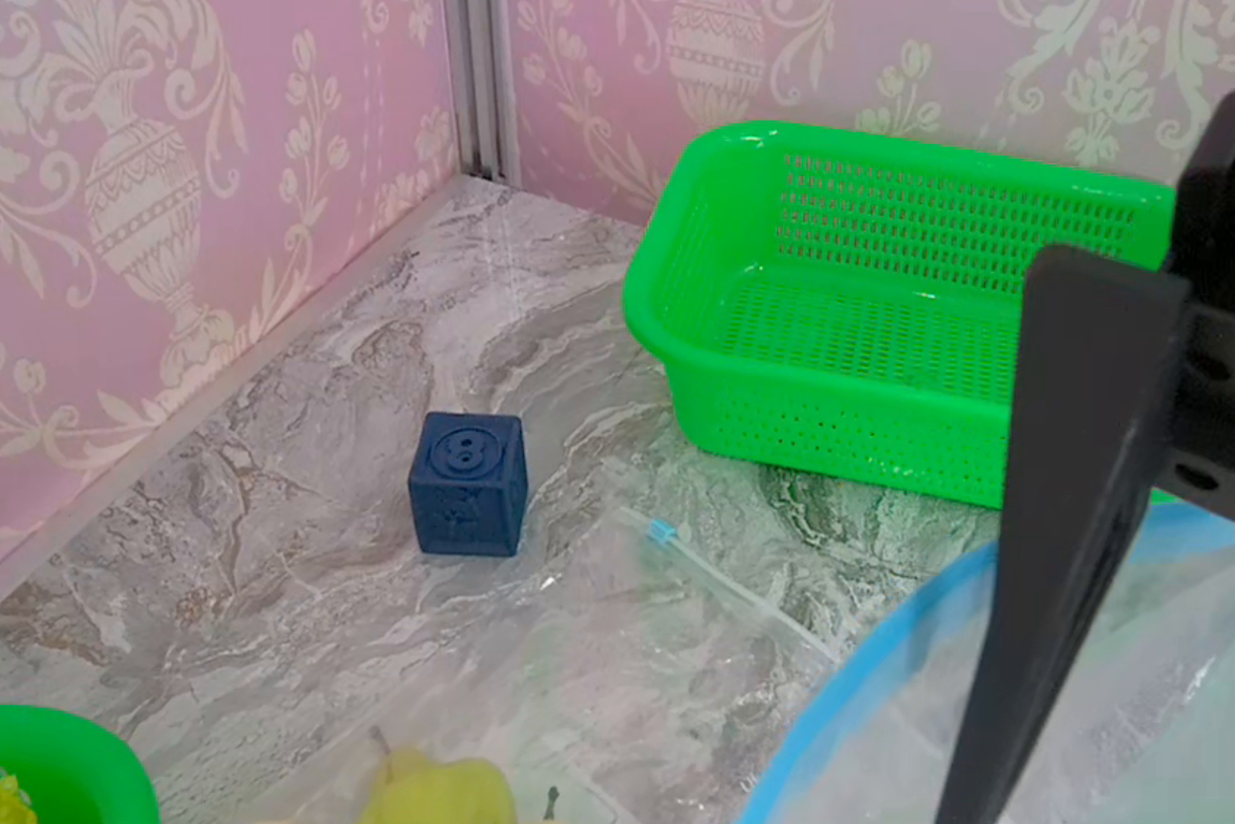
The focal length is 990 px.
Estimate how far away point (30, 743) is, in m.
0.364
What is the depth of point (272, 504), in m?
0.574
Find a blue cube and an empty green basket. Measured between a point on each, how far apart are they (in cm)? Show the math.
Blue cube: at (470, 481), depth ≈ 52.4 cm
Empty green basket: at (830, 290), depth ≈ 73.5 cm
Difference in the image plane ≈ 25.8 cm
Depth difference = 73.5 - 52.4 = 21.1 cm
Distance = sqrt(difference in the image plane^2 + depth difference^2) = sqrt(25.8^2 + 21.1^2) = 33.3 cm
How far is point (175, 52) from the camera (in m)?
0.558
